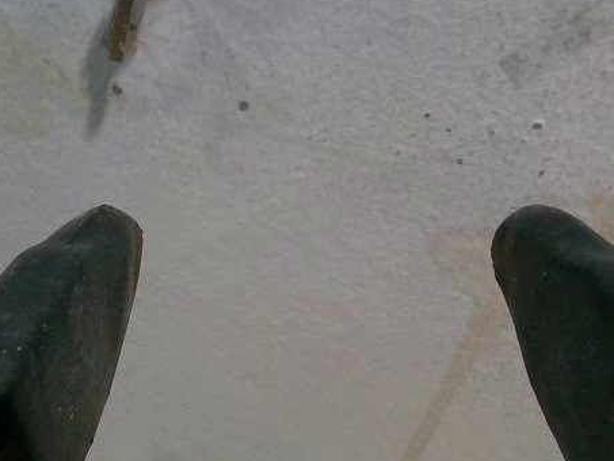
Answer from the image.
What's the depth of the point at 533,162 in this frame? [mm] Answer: Approximately 190 mm.
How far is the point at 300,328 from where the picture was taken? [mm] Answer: Maybe 250 mm.
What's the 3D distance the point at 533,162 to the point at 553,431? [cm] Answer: Just about 12.3 cm.
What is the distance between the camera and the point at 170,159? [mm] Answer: It's about 214 mm away.
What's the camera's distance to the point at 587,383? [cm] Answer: The depth is 7.6 cm.
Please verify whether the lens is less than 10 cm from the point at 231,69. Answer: no
